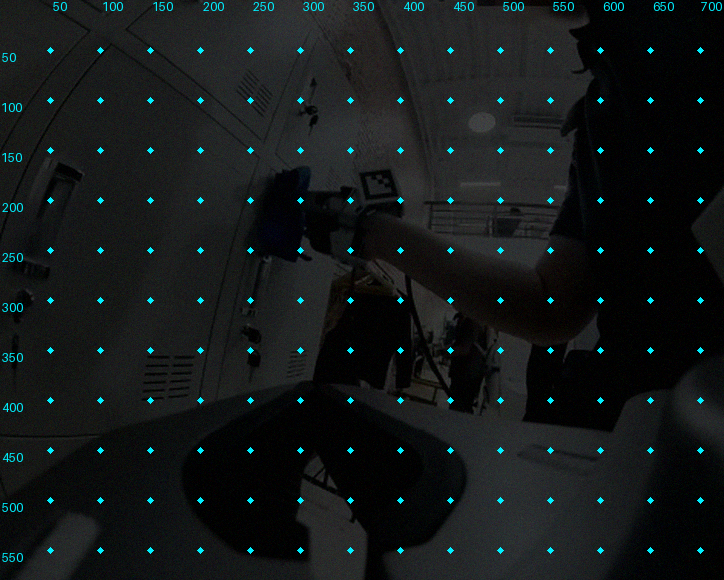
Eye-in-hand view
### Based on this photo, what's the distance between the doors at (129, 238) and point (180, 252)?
around 62 mm

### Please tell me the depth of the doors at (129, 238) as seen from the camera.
around 157 mm

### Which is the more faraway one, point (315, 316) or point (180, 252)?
point (315, 316)

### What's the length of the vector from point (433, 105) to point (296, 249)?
around 5274 mm

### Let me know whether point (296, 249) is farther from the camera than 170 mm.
yes

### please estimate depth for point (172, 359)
around 219 mm

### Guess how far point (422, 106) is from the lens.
around 3856 mm

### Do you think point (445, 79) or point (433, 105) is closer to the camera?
point (445, 79)

